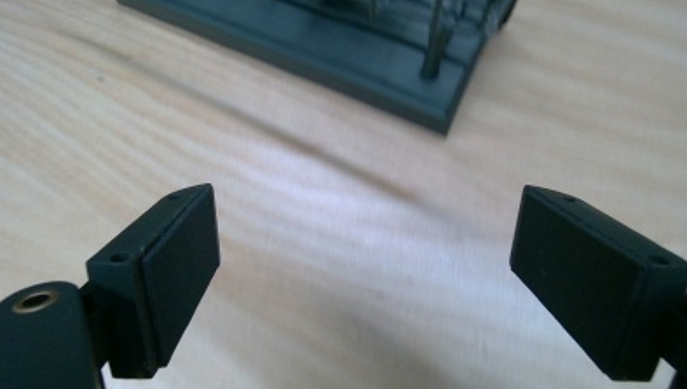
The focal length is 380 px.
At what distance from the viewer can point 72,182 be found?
0.177 m

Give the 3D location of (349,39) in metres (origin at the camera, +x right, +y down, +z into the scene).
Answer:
(0.003, -0.079, 0.192)

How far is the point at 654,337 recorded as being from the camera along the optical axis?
2.70 inches

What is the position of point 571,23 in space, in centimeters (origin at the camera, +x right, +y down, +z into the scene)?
(13.5, -10.1, 22.6)

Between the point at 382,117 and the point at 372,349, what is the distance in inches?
4.33

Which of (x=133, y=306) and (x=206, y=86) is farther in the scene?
(x=206, y=86)

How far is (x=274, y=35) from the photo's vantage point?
201 millimetres

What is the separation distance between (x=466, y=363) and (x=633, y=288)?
0.279ft

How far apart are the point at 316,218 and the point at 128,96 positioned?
129mm

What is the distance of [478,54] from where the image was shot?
0.187 m

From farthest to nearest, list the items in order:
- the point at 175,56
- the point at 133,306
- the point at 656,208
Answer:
the point at 175,56 > the point at 656,208 > the point at 133,306

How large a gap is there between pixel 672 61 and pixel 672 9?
0.046 m

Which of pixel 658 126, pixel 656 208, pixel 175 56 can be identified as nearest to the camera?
pixel 656 208

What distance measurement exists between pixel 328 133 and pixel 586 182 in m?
0.122

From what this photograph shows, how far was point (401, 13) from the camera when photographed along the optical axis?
0.620 ft

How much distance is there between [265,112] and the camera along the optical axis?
19.6 cm

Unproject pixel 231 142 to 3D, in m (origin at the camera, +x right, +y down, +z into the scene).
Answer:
(-0.056, -0.026, 0.187)

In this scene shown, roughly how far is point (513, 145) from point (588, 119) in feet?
0.143

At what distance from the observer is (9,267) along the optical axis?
157mm

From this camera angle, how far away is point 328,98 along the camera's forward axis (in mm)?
200

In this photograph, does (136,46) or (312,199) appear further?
(136,46)

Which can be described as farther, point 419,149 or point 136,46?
point 136,46

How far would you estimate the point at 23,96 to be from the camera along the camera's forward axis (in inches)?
8.03
